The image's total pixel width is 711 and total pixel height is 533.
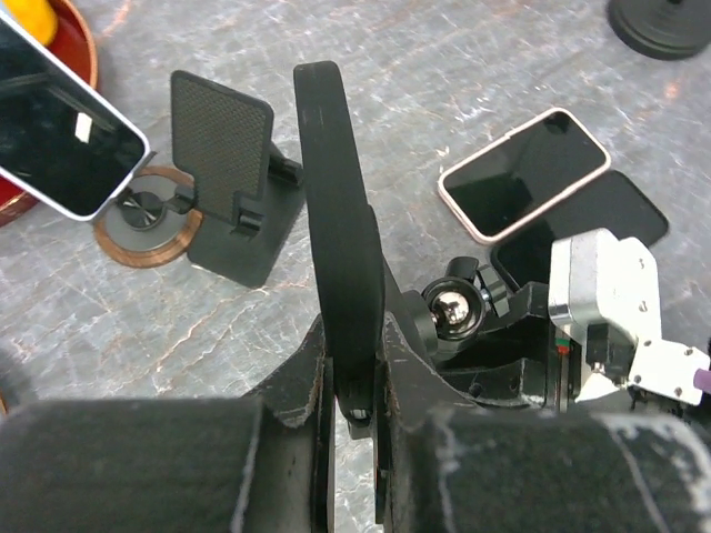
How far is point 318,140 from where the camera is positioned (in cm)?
10.0

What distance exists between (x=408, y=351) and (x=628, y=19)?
501mm

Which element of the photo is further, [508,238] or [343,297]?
[508,238]

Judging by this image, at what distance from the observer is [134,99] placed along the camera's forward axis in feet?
1.352

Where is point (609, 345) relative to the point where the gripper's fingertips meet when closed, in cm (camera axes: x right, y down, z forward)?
(9.6, 1.1, 1.5)

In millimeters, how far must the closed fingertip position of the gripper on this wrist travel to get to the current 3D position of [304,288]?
216

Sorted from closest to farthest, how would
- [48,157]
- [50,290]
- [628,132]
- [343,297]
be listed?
[343,297] < [48,157] < [50,290] < [628,132]

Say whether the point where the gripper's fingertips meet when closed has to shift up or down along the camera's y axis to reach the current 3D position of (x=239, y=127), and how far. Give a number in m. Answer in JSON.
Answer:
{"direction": "up", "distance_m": 0.103}

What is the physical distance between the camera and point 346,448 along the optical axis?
32.4 cm

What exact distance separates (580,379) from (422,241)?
19.0 centimetres

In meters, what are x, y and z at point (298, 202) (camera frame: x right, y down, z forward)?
(-0.055, -0.057, 0.376)

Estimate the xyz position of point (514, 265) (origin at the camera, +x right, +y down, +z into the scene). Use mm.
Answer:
(127, -2, 360)

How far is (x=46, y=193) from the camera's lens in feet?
0.904

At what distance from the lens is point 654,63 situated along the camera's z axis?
438mm

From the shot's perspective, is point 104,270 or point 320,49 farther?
point 320,49

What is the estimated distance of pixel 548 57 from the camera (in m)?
0.438

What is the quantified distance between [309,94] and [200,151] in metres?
0.199

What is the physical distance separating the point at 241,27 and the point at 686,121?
0.450 m

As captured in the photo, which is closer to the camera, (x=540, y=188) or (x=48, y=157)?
(x=48, y=157)

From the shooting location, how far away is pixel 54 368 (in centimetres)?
33.7

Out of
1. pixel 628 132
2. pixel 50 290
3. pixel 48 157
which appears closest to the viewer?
pixel 48 157

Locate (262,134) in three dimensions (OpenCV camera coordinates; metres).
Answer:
(-0.059, -0.080, 0.259)

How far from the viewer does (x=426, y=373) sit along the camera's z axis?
0.093m

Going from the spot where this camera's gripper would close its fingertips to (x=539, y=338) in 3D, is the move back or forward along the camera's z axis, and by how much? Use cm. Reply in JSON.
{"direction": "forward", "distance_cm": 8.3}

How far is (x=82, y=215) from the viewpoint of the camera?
29.2cm

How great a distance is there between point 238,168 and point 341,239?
8.21 inches

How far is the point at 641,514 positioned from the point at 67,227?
1.449 feet
